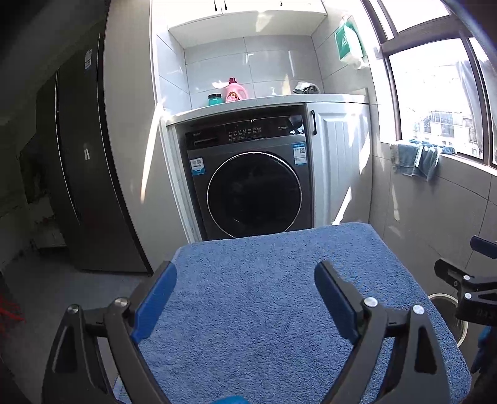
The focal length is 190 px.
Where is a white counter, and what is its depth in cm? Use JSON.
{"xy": [279, 100], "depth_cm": 80.9}
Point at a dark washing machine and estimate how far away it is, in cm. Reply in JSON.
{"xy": [251, 186], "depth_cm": 92.3}
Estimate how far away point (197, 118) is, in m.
0.84
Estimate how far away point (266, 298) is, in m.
0.34
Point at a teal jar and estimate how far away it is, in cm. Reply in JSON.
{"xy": [215, 99], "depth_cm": 124.8}
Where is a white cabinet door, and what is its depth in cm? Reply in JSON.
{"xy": [338, 167], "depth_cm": 93.8}
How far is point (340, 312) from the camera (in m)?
0.07
